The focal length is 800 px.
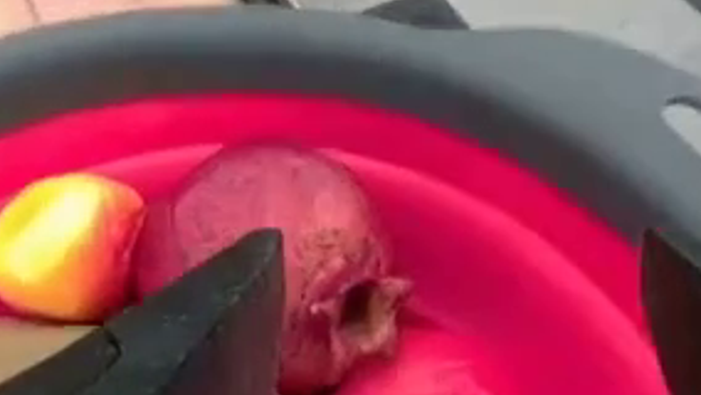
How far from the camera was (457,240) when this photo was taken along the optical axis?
0.169 m

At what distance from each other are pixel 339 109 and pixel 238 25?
27 millimetres

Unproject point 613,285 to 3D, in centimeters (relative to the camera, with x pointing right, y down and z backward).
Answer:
(5.0, 1.6, -15.1)

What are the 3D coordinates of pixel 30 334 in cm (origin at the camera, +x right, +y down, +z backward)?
(-5.6, 2.4, -14.6)

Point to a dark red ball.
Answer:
(294,255)

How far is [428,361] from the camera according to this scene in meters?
0.147

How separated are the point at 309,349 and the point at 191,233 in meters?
0.029

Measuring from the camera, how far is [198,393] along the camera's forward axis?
2.93 inches

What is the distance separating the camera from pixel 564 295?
15.8cm

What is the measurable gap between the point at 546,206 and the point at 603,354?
0.030 m

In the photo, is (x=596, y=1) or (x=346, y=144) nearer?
(x=346, y=144)

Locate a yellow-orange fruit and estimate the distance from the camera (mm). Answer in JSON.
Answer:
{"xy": [62, 243], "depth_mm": 149}

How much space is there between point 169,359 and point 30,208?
94 millimetres

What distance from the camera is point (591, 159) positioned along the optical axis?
0.145 metres

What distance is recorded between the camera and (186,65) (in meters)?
0.165

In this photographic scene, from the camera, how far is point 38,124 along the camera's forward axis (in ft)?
0.542

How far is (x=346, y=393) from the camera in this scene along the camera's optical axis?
0.474 ft

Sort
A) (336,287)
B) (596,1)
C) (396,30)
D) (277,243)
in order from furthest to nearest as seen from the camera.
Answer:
1. (596,1)
2. (396,30)
3. (336,287)
4. (277,243)
